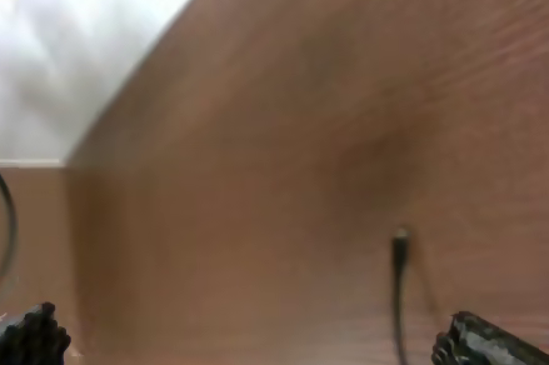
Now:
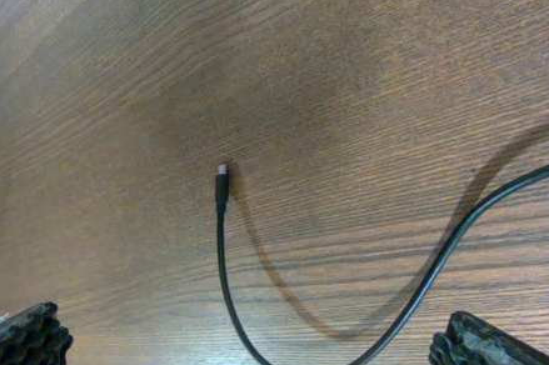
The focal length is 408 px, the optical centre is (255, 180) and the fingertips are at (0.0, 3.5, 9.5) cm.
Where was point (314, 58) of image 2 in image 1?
[515, 132]
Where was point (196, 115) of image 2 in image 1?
[375, 179]
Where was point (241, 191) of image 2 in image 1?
[421, 258]
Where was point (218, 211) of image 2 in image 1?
[393, 273]
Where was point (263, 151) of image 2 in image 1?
[450, 219]
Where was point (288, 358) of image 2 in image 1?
out of view
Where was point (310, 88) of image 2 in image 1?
[511, 161]
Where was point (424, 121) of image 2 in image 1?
out of view
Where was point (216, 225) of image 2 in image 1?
[391, 285]
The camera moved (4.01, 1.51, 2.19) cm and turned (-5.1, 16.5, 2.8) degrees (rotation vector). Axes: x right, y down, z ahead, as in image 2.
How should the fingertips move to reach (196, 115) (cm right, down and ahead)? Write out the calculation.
Match in image 1: (375, 179)
Lens distortion: small
Corrected for the turn = (375, 179) rotated by (5.1, -16.5, -2.8) degrees = (253, 140)
Parallax in x = 253 − 196 = 57 px
Pixels from centre = 253 − 255 = -2 px
Depth = (focal length × move right − pixels from centre × move ahead) ÷ parallax = (408 × 4.01 − (-2) × 2.19) ÷ 57 = (1636.08 − (-4.38)) ÷ 57 = 1640.46 ÷ 57 = 28.8 cm
Right of the camera = (x − centre x) × depth ÷ focal length = (196 − 255) × 28.8 ÷ 408 = -4.2 cm
Down from the camera = (y − centre y) × depth ÷ focal length = (115 − 180) × 28.8 ÷ 408 = -4.6 cm
Offset = (right, down, depth) − fingertips = (-4.2, -4.6, 28.8) − (0.0, 3.5, 9.5) = (-4.2, -8.1, 19.3) cm
Would the fingertips close on that exact spot? no
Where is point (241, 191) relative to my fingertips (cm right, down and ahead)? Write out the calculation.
Match in image 1: (421, 258)
Lens distortion: small
Corrected for the turn = (421, 258) rotated by (5.1, -16.5, -2.8) degrees = (297, 212)
Parallax in x = 297 − 241 = 56 px
Pixels from centre = 297 − 255 = 42 px
Depth = (focal length × move right − pixels from centre × move ahead) ÷ parallax = (408 × 4.01 − 42 × 2.19) ÷ 56 = (1636.08 − 91.98) ÷ 56 = 1544.1 ÷ 56 = 27.6 cm
Right of the camera = (x − centre x) × depth ÷ focal length = (241 − 255) × 27.6 ÷ 408 = -0.9 cm
Down from the camera = (y − centre y) × depth ÷ focal length = (191 − 180) × 27.6 ÷ 408 = 0.7 cm
Offset = (right, down, depth) − fingertips = (-0.9, 0.7, 27.6) − (0.0, 3.5, 9.5) = (-0.9, -2.8, 18.1) cm
Would the fingertips close on that exact spot? no
